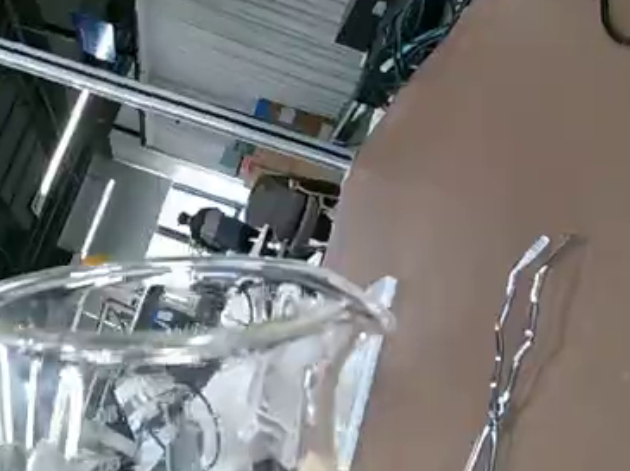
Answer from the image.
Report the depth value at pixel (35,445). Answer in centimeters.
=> 11.0 centimeters
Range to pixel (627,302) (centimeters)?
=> 35.2 centimeters
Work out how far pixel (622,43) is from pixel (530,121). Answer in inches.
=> 4.4 inches
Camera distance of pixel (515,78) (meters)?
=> 0.611 meters
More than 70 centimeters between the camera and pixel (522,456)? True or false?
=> false
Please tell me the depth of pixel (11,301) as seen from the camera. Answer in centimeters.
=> 14.1 centimeters
